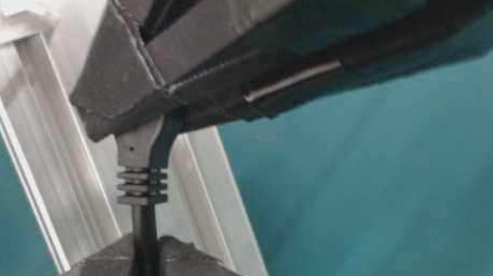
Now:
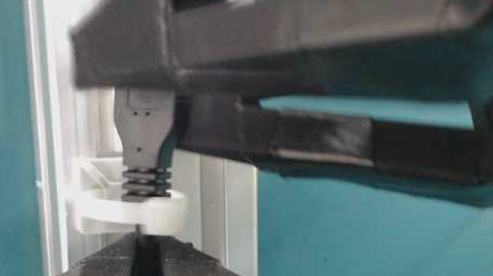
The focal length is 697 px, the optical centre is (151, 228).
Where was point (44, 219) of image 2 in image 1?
out of view
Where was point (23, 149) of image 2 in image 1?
out of view
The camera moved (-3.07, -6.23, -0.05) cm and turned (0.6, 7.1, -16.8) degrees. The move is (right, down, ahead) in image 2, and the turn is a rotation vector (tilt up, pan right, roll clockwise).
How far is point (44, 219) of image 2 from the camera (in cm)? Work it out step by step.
Same point in image 1: out of view, so can't triangulate
Depth by eye ≈ 20.3 cm
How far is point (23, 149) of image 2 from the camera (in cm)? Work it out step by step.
Same point in image 1: out of view, so can't triangulate
Depth by eye ≈ 20.3 cm
